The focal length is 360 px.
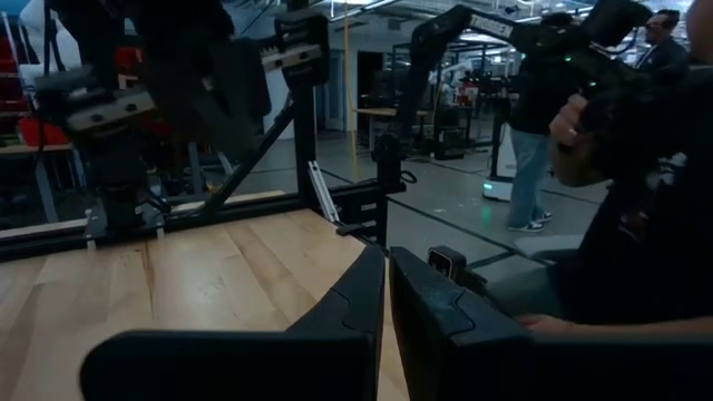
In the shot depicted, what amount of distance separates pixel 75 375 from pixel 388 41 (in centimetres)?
509.2

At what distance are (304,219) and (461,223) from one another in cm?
247.7

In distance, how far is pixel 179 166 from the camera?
2969 millimetres

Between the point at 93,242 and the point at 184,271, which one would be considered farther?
the point at 93,242

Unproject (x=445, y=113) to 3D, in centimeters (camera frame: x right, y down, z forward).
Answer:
(112.1, -118.6, 470.4)

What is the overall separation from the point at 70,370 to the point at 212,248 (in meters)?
0.291

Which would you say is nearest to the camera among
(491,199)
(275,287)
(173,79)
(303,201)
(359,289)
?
(359,289)

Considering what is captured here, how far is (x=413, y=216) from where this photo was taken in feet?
10.492

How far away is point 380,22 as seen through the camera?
4.713 metres

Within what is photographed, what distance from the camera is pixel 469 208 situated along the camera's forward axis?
3380 mm

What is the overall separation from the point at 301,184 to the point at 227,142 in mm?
594

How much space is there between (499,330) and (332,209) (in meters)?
0.713

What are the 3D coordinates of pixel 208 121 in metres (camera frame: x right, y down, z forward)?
(-0.092, -0.050, 0.220)

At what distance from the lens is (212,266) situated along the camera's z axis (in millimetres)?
567

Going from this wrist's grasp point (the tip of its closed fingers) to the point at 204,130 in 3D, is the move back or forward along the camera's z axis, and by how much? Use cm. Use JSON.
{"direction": "forward", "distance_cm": 11.3}

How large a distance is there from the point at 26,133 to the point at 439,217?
120.16 inches

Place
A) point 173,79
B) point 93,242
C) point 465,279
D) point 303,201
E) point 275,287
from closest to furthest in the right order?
point 173,79 → point 465,279 → point 275,287 → point 93,242 → point 303,201

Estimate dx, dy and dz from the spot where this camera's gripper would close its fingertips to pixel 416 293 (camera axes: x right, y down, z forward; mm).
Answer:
(2, 0, -32)

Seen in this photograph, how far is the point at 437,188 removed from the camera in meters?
4.009

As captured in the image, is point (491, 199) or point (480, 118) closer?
point (491, 199)

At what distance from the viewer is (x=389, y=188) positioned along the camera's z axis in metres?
0.948

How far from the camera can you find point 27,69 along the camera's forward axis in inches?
92.56

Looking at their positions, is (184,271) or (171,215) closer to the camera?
(184,271)

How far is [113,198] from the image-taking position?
2.098 ft

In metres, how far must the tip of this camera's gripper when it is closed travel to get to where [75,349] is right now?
0.440

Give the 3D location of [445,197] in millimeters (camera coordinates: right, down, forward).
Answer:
(877, -64, 3689)

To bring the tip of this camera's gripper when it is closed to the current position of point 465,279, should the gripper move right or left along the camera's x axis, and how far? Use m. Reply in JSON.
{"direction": "right", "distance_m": 0.123}
